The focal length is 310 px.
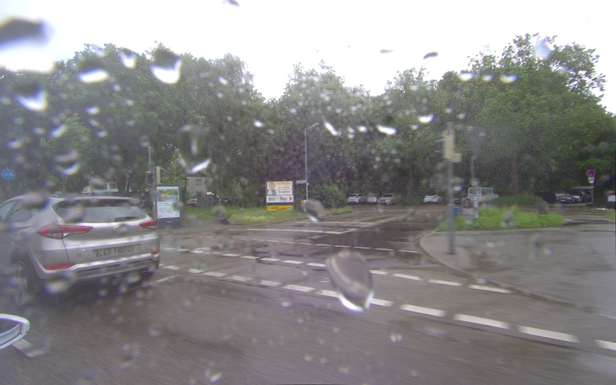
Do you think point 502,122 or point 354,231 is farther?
point 502,122

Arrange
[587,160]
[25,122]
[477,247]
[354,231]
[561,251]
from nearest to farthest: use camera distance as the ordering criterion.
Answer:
[561,251] < [477,247] < [354,231] < [25,122] < [587,160]

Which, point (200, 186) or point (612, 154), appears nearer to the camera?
point (612, 154)

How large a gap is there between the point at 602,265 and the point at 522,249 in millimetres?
1964

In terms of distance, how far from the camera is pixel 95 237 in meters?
4.29

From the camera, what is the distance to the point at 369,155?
4375 cm

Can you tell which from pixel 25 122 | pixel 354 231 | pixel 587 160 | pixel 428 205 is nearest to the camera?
pixel 354 231

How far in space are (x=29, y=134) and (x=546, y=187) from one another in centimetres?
6056

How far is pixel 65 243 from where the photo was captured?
410cm

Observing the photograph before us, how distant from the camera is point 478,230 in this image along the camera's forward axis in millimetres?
12764

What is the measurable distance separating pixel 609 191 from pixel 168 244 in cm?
3228

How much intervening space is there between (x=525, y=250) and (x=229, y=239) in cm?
964

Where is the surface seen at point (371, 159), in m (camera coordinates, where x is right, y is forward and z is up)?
(8.80, 43.88, 5.16)

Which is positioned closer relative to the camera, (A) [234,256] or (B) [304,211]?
(A) [234,256]

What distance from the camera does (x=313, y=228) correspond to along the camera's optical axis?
15.3 meters

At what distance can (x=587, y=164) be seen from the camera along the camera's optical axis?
26771 mm

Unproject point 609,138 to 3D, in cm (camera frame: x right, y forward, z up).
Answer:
(2561, 2683, 489)

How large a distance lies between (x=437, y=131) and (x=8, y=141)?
129ft

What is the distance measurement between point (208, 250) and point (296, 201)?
16.8 meters

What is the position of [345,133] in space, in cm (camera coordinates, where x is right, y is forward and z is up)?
(485, 4101, 806)

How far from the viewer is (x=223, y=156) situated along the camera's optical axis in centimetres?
4530

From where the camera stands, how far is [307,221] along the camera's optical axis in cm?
1997

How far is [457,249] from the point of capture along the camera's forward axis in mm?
8568
